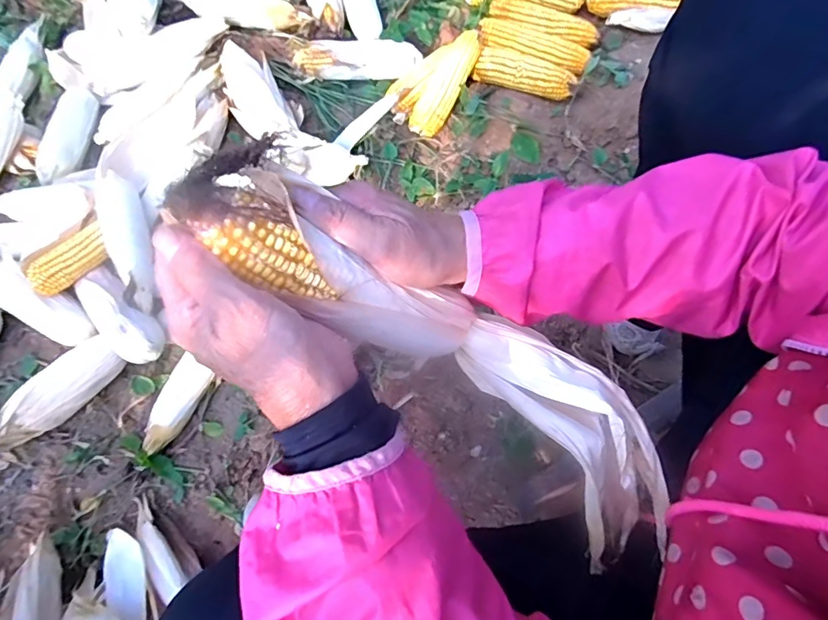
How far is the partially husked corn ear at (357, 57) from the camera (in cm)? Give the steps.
Edges: (291, 59), (422, 59)
Physical size ≈ 21.4 cm
Size in the image = 422 - 291 = 131 px
Focal length ≈ 500 px
Distance from the camera = focal length · physical size / size in the image = 500 · 21.4 / 131 = 81.7 cm
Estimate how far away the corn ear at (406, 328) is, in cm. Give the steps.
Edges: (199, 162), (666, 543)
Physical size ≈ 38.2 cm
Size in the image = √((666 - 199)² + (543 - 162)²) = 603 px
Distance from the camera = focal length · physical size / size in the image = 500 · 38.2 / 603 = 31.7 cm
